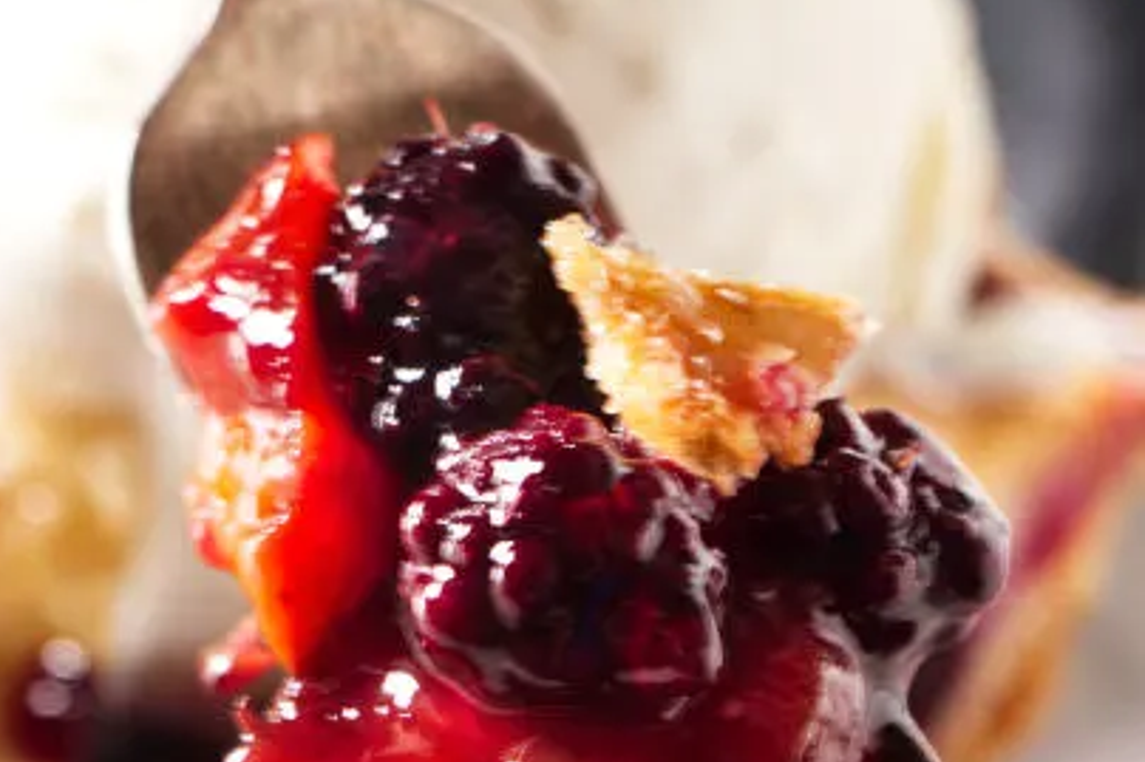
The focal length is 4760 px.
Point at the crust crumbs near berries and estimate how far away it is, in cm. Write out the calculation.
Position in the image: (704, 352)
Edge pixels: (542, 245), (814, 412)
Apparent span = sqrt((814 - 542)^2 + (412 - 245)^2) = 319 px
Actual span ≈ 1.4 cm
Distance = focal length * actual span / apparent span = 4760 * 1.4 / 319 = 20.9 cm
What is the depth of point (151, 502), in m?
0.270
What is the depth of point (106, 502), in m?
0.272
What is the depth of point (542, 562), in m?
0.195
